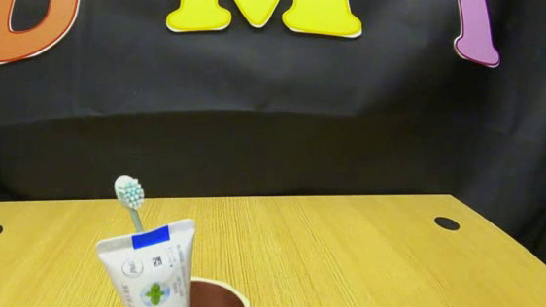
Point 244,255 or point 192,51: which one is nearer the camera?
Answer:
Point 244,255
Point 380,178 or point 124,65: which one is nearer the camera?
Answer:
Point 124,65
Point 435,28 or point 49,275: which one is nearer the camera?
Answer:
Point 49,275
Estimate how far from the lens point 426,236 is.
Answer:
463 millimeters
